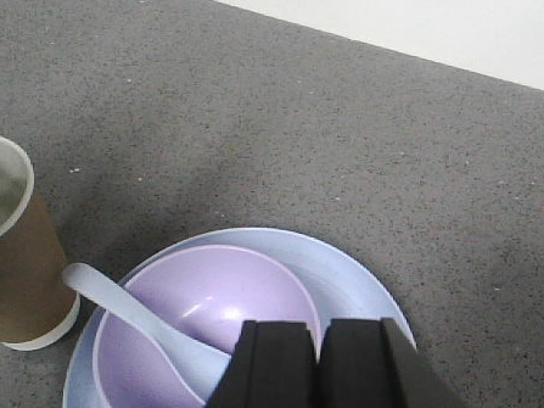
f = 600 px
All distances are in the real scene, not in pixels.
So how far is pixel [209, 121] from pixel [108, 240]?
0.151 meters

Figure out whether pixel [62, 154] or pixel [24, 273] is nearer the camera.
pixel [24, 273]

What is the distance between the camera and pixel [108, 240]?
0.484 meters

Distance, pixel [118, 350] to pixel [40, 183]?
0.201 meters

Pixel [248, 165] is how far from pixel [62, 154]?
0.160 meters

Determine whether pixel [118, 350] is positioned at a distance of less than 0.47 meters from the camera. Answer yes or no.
yes

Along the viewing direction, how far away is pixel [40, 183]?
0.520 meters

